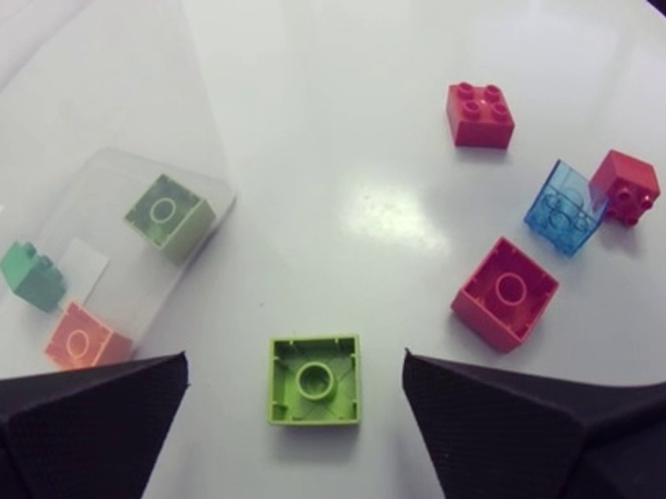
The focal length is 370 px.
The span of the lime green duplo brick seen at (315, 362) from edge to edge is 3.2 centimeters.
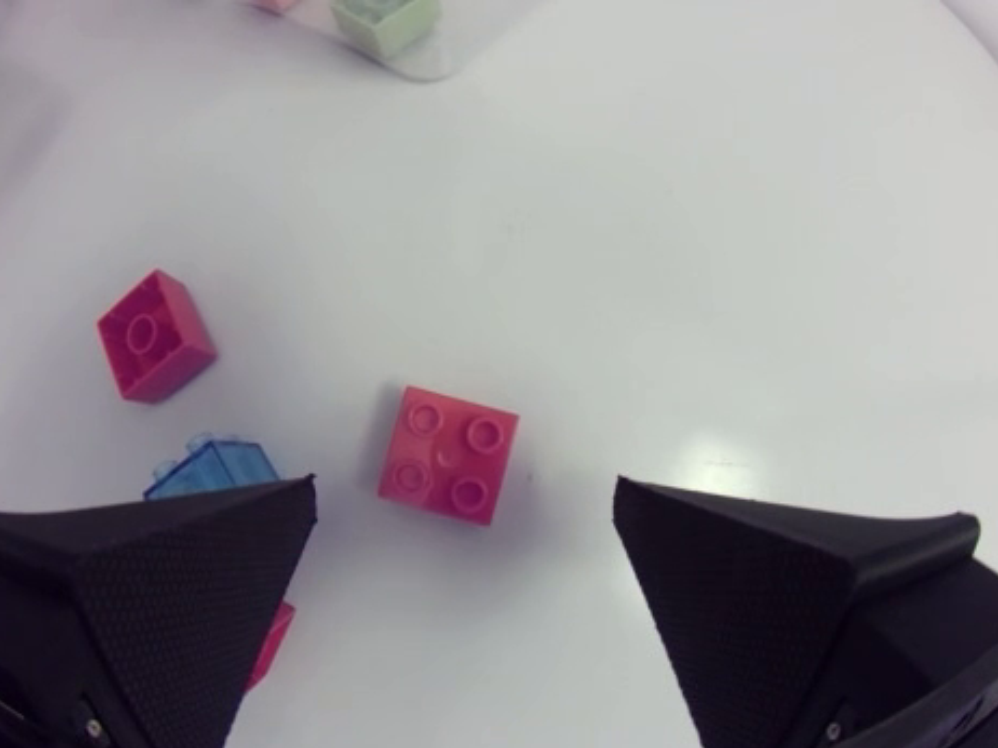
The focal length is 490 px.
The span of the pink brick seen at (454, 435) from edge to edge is 3.1 centimeters.
